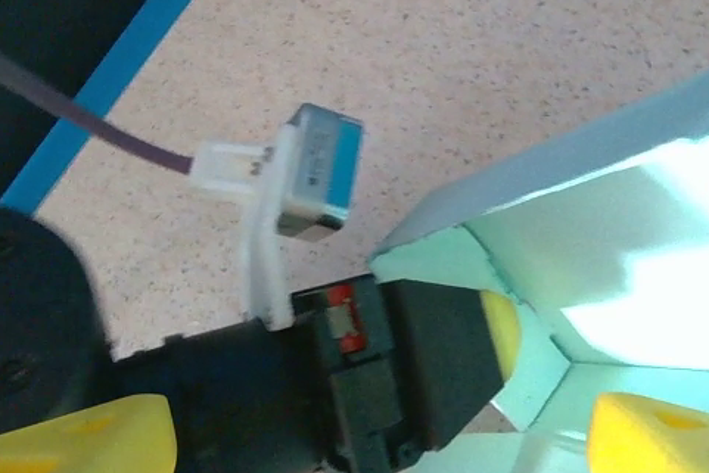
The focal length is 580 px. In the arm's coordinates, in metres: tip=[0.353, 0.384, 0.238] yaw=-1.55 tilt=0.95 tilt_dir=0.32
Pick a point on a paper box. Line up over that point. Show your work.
Paper box: at (678, 248)
Going straight down, the gripper lands at: (531, 452)
Gap right in the picture ≈ 0.059 m
Gap up in the picture ≈ 0.053 m
Picture right, in the arm's axes = (cos(yaw), sin(yaw)) = (cos(-1.55), sin(-1.55)) = (0.021, -1.000)
Picture up, in the arm's axes = (-sin(yaw), cos(yaw)) = (1.000, 0.021)
Move = gap right × picture right + gap up × picture up = 0.059 × (0.021, -1.000) + 0.053 × (1.000, 0.021) = (0.054, -0.058) m
New position = tip + move = (0.353, 0.384) + (0.054, -0.058) = (0.407, 0.326) m
Length of the move = √(0.054² + (-0.058)²) = 0.079 m
Lined up before the move (within 0.02 m)? 0.079 ≥ 0.02, so no
